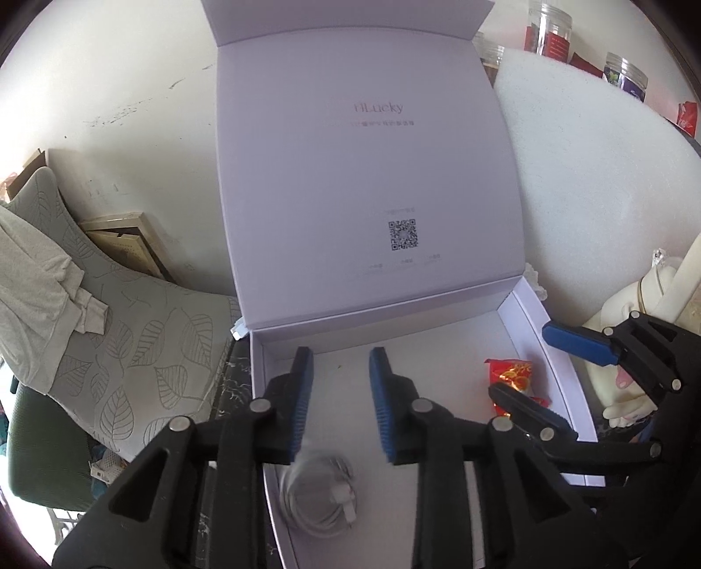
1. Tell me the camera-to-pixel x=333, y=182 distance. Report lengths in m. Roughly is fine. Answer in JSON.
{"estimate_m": 0.16}
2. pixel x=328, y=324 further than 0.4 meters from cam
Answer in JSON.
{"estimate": false}
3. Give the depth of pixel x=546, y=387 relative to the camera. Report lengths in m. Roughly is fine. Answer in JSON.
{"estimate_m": 0.16}
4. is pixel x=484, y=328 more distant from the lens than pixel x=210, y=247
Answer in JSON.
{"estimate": false}
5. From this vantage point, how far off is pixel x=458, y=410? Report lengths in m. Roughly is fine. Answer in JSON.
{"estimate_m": 0.18}
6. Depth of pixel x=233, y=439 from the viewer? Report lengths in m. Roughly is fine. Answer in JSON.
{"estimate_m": 0.06}
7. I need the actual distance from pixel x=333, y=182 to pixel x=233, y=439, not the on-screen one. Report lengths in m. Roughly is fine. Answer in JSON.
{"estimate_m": 0.15}
